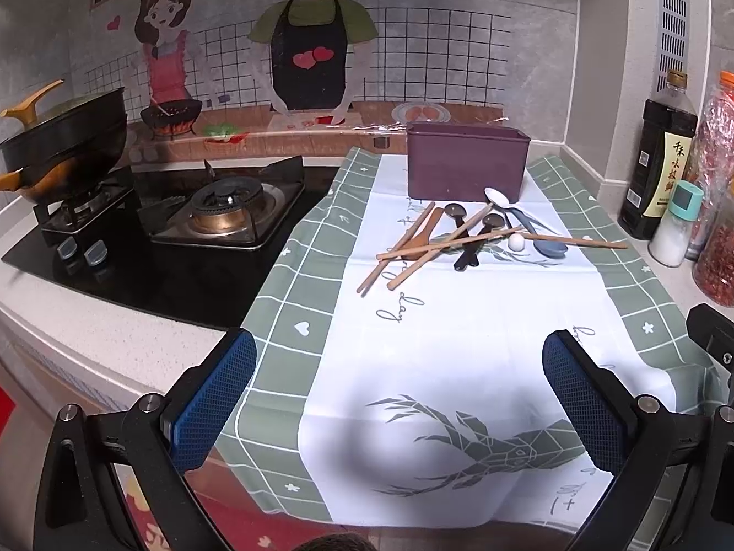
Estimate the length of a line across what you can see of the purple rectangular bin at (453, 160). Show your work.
Actual span ~ 18.1 cm
Edge pixels: (407, 160), (525, 165)
Apparent span = sqrt((525 - 407)**2 + (165 - 160)**2) = 118 px
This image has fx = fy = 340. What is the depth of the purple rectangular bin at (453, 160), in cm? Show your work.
Depth = focal length * actual span / apparent span = 340 * 18.1 / 118 = 52.2 cm
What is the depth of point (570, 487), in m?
0.17
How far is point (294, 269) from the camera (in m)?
0.35
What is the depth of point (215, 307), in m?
0.31
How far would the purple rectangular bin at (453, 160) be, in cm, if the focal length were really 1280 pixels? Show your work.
Depth = focal length * actual span / apparent span = 1280 * 18.1 / 118 = 196.3 cm
